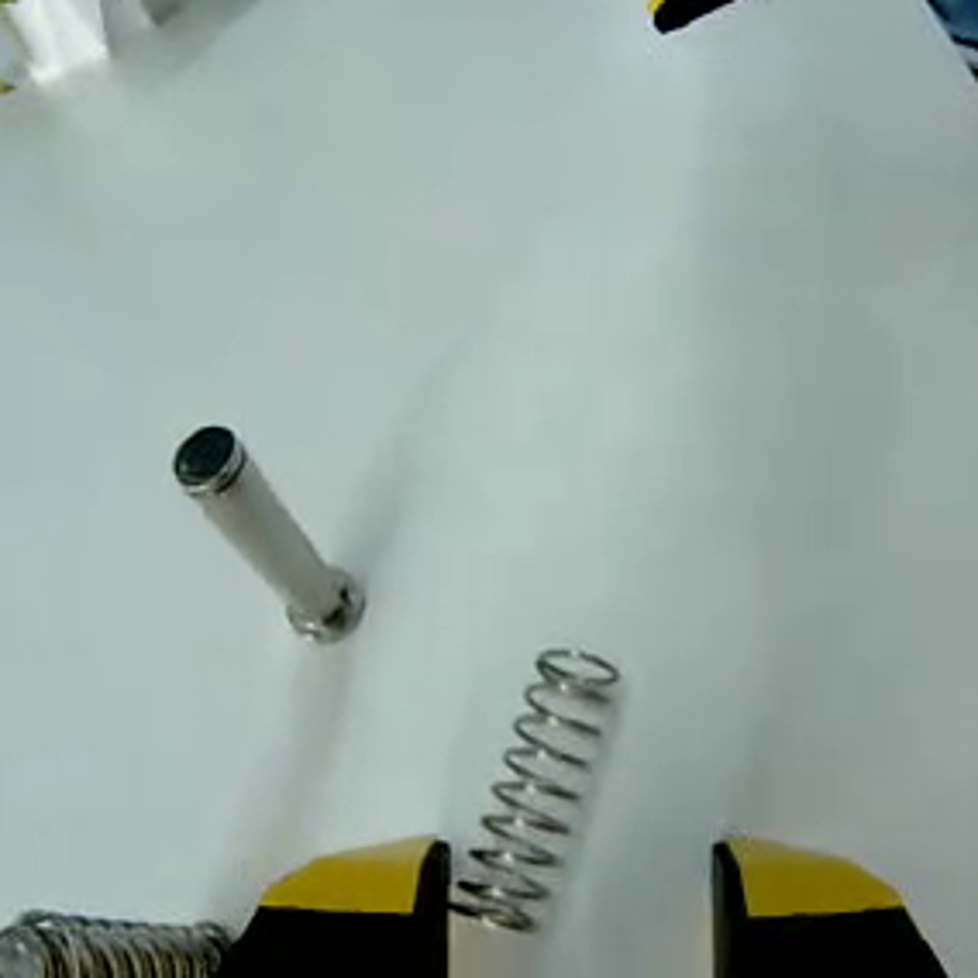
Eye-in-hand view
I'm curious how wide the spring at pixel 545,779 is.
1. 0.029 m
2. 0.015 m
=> 2.
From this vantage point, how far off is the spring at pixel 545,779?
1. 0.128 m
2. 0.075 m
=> 1.
